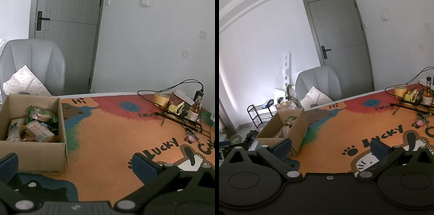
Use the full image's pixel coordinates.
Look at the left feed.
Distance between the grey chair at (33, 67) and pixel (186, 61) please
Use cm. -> 108.3 centimetres.
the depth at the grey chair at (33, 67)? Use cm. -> 114.1 centimetres.
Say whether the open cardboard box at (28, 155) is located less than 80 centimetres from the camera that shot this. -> Yes.
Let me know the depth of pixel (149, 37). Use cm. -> 138.7 centimetres.
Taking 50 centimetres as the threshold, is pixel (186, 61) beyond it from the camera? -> Yes.
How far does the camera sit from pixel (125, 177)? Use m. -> 0.403 metres.
